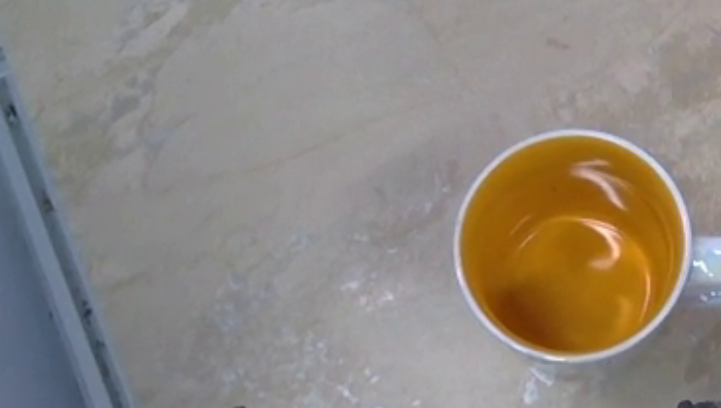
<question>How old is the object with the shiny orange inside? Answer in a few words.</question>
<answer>Can't tell from the photo</answer>
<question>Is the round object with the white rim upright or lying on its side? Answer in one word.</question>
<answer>Upright</answer>
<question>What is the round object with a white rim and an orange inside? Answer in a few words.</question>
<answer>A mug</answer>
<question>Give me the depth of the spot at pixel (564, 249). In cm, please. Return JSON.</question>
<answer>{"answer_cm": 41.2}</answer>
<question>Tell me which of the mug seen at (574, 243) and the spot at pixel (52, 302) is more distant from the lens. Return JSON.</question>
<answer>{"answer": "spot at pixel (52, 302)"}</answer>
